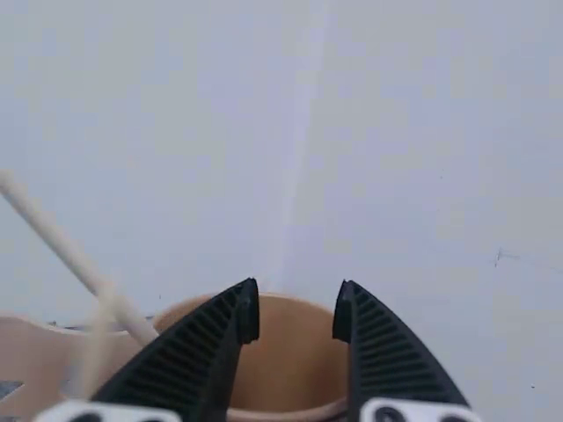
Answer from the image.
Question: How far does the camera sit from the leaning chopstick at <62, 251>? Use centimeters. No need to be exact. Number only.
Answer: 42

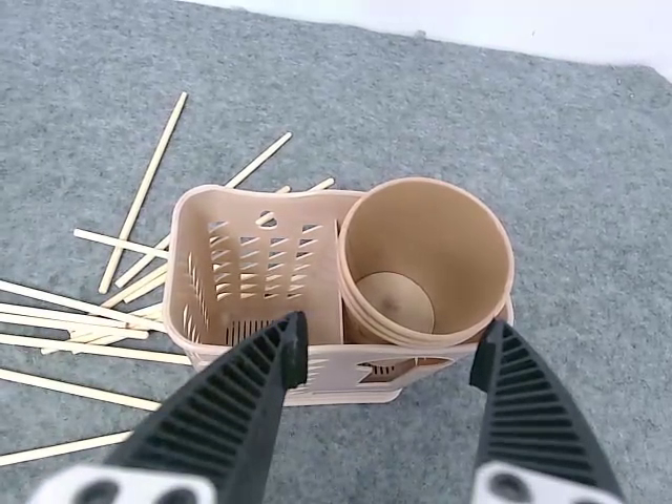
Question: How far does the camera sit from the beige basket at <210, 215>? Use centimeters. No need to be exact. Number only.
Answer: 22

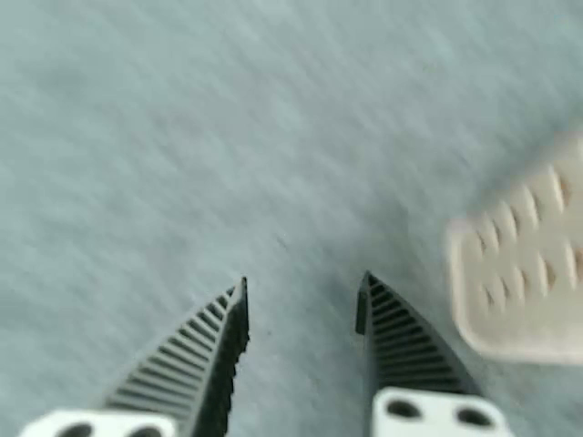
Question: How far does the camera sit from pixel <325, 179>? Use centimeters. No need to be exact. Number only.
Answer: 22

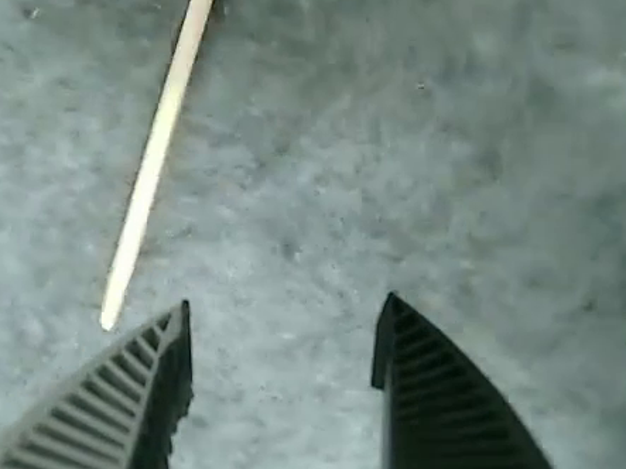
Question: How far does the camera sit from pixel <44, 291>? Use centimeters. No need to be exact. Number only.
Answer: 21

